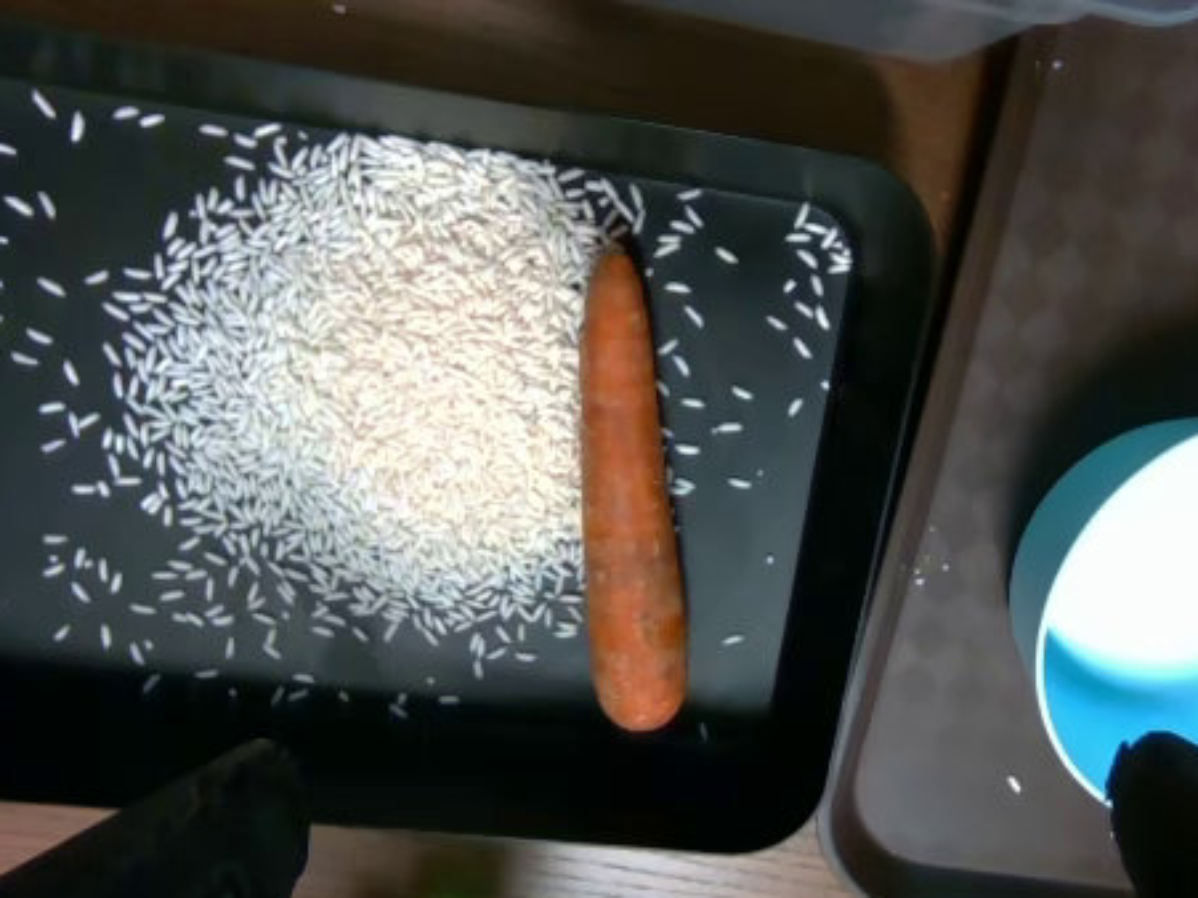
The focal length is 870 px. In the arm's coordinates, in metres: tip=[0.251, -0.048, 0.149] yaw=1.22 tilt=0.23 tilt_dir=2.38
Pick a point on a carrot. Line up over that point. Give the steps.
Carrot: at (633, 575)
Going straight down, the gripper lands at: (651, 481)
Gap right in the image ~ -0.005 m
Gap up in the image ~ -0.025 m
Image right, in the arm's axes = (cos(yaw), sin(yaw)) = (cos(1.22), sin(1.22)) = (0.344, 0.939)
Image up, in the arm's axes = (-sin(yaw), cos(yaw)) = (-0.939, 0.344)
Move = gap right * image right + gap up * image up = -0.005 * (0.344, 0.939) + (-0.025) * (-0.939, 0.344) = (0.022, -0.013) m
Target = tip + move = (0.251, -0.048) + (0.022, -0.013) = (0.273, -0.061) m
Length of the move = sqrt(0.022**2 + (-0.013)**2) = 0.026 m
Lined up before the move (within 0.02 m)? 0.026 >= 0.02, so no
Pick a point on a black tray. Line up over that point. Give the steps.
Black tray: at (14, 721)
Going straight down, the gripper lands at: (651, 481)
Gap right in the image ~ -0.184 m
Gap up in the image ~ -0.075 m
Image right, in the arm's axes = (cos(yaw), sin(yaw)) = (cos(1.22), sin(1.22)) = (0.344, 0.939)
Image up, in the arm's axes = (-sin(yaw), cos(yaw)) = (-0.939, 0.344)
Move = gap right * image right + gap up * image up = -0.184 * (0.344, 0.939) + (-0.075) * (-0.939, 0.344) = (0.007, -0.199) m
Target = tip + move = (0.251, -0.048) + (0.007, -0.199) = (0.258, -0.247) m
Length of the move = sqrt(0.007**2 + (-0.199)**2) = 0.199 m
Lined up before the move (within 0.02 m)? 0.199 >= 0.02, so no
